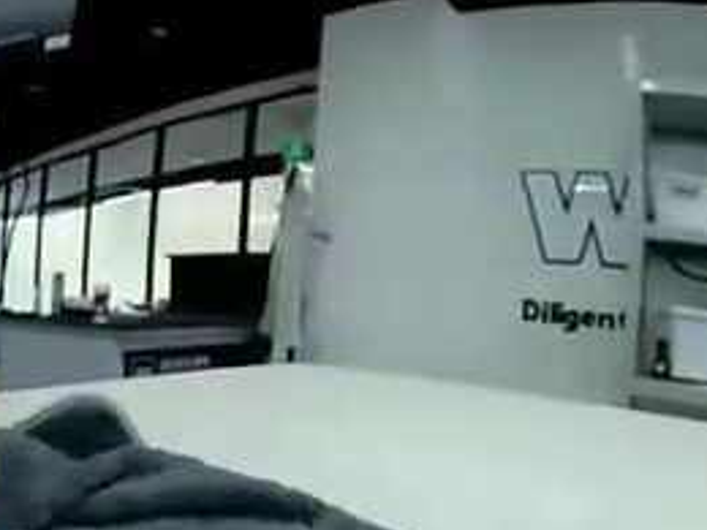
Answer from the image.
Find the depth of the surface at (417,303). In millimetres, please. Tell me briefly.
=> The surface at (417,303) appears at a camera distance of 2955 mm.
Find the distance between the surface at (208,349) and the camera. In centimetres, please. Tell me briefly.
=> Relative to the camera, the surface at (208,349) sits at a depth of 277.8 cm.
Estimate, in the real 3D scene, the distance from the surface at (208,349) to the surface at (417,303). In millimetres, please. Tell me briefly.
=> The distance of the surface at (208,349) from the surface at (417,303) is about 1085 mm.
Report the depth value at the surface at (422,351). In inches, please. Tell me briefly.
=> The distance between the lens and the surface at (422,351) is 115.2 in.
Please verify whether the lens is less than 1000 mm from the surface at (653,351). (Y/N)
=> N
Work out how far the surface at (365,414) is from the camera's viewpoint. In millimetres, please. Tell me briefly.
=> The surface at (365,414) has a depth from the camera of 752 mm.
